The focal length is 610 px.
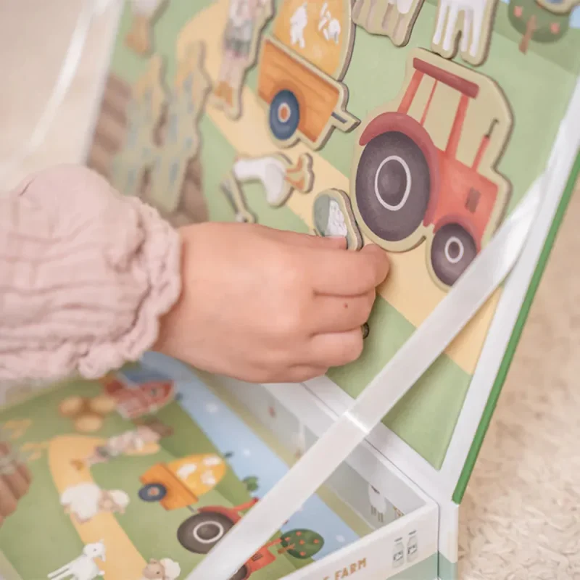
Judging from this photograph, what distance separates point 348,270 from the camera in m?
0.32

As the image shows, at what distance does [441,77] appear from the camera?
0.93 ft

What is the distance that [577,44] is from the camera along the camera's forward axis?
235 mm

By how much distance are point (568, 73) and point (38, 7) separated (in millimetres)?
655

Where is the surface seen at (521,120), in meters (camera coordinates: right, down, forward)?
(0.10, -0.07, 0.26)

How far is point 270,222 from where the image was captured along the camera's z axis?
0.41 metres

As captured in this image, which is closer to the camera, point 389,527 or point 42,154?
point 389,527

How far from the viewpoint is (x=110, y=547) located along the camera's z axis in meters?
0.36

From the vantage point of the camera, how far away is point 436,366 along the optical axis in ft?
1.03

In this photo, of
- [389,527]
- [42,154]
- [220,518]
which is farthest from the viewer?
[42,154]

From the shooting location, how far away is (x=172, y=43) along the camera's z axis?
476mm

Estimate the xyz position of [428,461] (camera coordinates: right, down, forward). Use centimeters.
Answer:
(7, 9, 33)

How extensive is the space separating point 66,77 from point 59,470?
1.42ft

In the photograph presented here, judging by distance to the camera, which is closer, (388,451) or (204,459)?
(388,451)

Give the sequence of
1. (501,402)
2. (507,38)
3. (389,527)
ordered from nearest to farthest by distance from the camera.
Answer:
1. (507,38)
2. (389,527)
3. (501,402)

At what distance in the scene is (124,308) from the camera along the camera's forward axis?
28 centimetres

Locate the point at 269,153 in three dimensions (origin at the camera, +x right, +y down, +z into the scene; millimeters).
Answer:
(-14, -89, 399)

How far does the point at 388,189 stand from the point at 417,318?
0.23ft

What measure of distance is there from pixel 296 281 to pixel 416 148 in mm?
90

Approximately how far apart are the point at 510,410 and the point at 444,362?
0.60 feet

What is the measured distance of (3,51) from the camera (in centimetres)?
70

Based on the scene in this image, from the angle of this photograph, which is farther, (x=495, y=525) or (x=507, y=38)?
(x=495, y=525)

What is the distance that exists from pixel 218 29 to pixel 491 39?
23 cm
